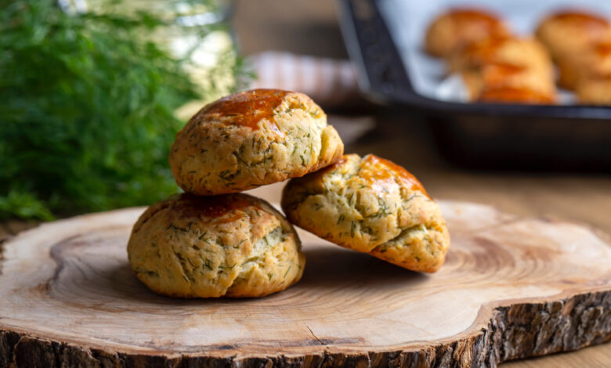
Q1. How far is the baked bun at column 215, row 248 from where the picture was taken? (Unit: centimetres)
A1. roughly 43.4 cm

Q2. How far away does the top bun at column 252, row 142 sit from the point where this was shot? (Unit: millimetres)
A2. roughly 423 mm

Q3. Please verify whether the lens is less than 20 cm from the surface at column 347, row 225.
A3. no

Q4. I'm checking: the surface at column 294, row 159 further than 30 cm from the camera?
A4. yes

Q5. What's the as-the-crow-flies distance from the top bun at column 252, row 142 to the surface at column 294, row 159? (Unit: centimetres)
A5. roughly 2.0 cm

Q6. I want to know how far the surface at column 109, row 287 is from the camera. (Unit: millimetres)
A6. roughly 449 mm

